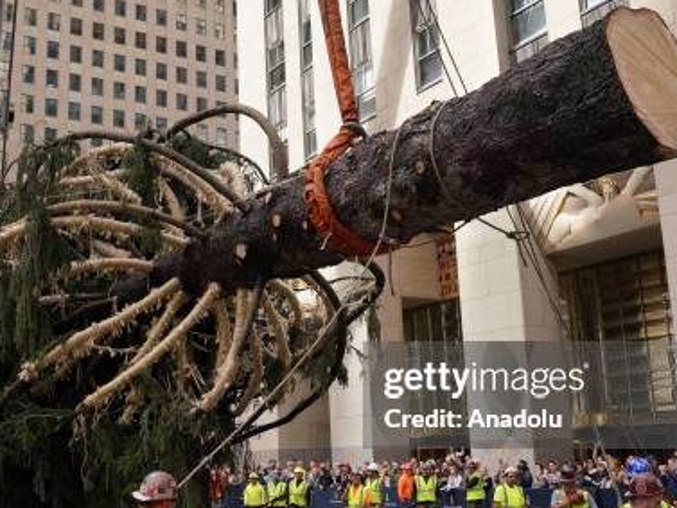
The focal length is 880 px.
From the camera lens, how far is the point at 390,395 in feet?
91.8

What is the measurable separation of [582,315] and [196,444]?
20301 millimetres

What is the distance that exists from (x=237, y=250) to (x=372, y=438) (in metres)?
23.3

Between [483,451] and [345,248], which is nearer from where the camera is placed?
[345,248]

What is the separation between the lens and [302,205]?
5634 millimetres

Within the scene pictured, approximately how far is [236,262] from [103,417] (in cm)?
203

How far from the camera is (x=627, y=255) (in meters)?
24.3

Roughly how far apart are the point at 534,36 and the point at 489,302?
7.33 meters

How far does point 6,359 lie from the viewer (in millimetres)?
7862

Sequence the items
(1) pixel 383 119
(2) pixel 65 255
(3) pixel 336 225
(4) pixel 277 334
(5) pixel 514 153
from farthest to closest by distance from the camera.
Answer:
(1) pixel 383 119 > (4) pixel 277 334 > (2) pixel 65 255 > (3) pixel 336 225 > (5) pixel 514 153

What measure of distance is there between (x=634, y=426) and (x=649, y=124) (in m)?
18.3

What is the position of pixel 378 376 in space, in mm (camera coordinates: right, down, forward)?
(1203, 3768, 27375)

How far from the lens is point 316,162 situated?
555 centimetres

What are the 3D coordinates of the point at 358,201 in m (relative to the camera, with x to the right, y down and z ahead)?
(0.11, -0.30, 5.16)

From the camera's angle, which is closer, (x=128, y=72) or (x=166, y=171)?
(x=166, y=171)

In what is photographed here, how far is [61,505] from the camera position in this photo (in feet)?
26.2

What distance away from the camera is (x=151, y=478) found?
4512mm

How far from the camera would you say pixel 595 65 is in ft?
12.7

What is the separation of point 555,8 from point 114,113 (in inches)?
2309

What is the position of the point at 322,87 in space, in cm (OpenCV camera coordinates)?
(-60, -604, 3220)

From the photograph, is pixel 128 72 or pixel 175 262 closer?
pixel 175 262

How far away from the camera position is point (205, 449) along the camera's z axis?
24.0ft

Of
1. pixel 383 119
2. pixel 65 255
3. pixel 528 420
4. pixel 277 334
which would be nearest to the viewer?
pixel 65 255
